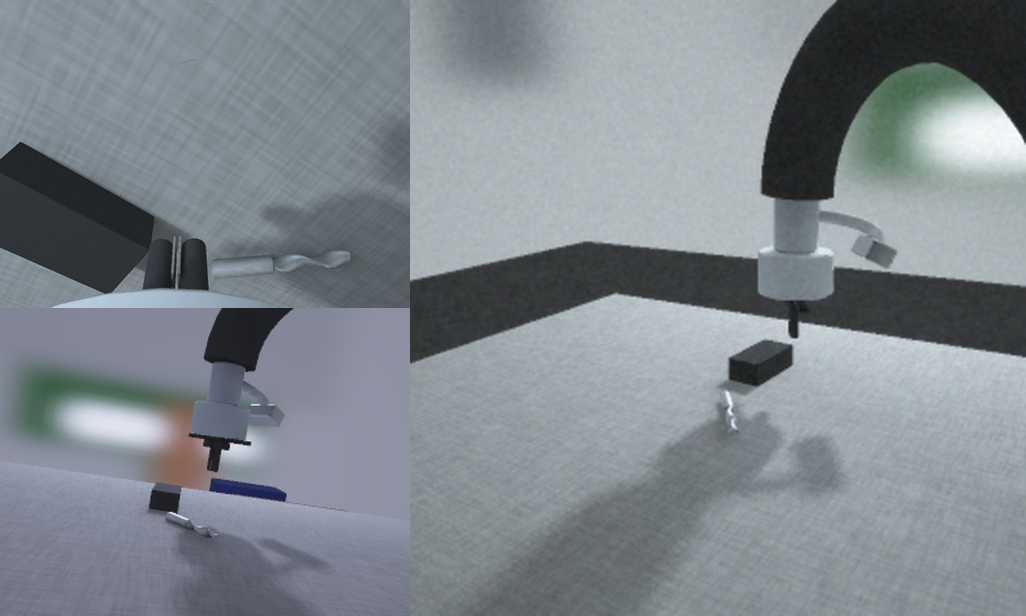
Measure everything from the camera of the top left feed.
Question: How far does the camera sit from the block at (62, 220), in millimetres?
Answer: Somewhere near 148mm.

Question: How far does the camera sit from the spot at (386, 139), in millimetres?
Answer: Somewhere near 172mm.

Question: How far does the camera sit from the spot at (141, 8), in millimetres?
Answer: Somewhere near 134mm.

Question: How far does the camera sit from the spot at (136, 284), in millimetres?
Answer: Somewhere near 210mm.

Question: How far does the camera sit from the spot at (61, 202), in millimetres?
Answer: Somewhere near 146mm.

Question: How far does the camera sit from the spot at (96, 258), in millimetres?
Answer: Somewhere near 160mm.

